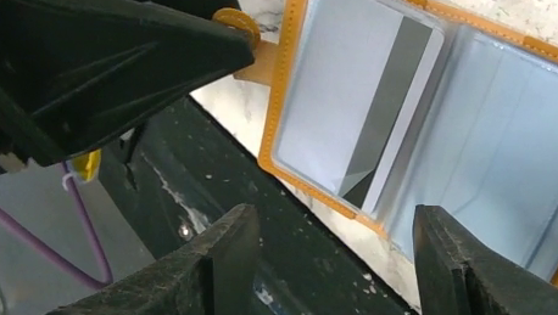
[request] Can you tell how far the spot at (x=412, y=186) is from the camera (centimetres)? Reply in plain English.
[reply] It's roughly 21.1 cm from the lens.
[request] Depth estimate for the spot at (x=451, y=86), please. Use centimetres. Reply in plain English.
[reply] That's 18.9 cm.
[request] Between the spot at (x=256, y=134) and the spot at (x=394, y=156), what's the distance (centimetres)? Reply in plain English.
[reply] approx 10.7 cm
